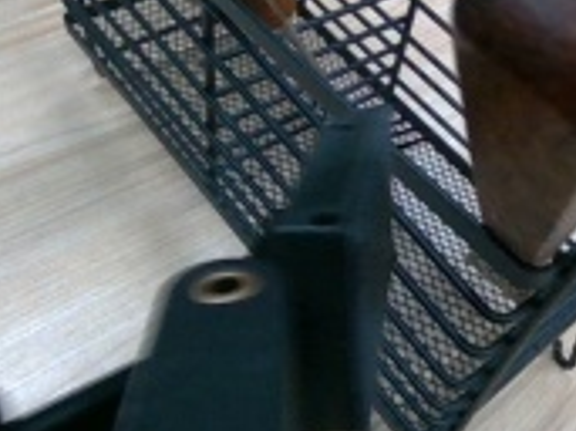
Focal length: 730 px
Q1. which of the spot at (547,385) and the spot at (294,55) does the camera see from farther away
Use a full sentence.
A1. Between the spot at (547,385) and the spot at (294,55), the greater distance from the camera belongs to the spot at (547,385).

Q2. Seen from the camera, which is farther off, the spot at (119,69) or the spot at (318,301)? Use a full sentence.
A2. Of the spot at (119,69) and the spot at (318,301), the one farther from the camera is the spot at (119,69).

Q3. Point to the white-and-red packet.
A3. I can't answer that: there isn't a white-and-red packet in the photo.

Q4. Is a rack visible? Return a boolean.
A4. True

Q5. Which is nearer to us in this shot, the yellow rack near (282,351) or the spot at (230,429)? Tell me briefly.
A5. No yellow rack in view, so I can't say.

